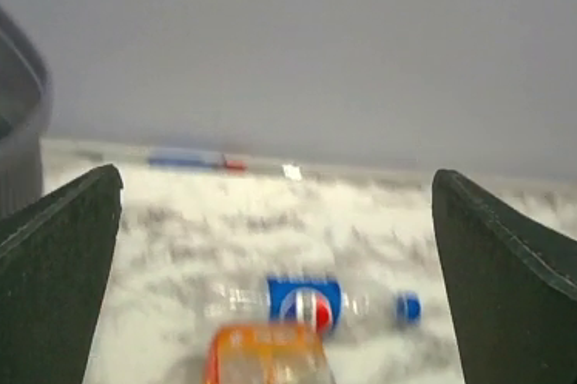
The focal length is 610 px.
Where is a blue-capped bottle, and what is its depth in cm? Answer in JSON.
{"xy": [330, 306], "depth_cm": 59.5}
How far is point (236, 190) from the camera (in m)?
0.747
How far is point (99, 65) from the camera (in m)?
0.676
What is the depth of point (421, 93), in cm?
75.1
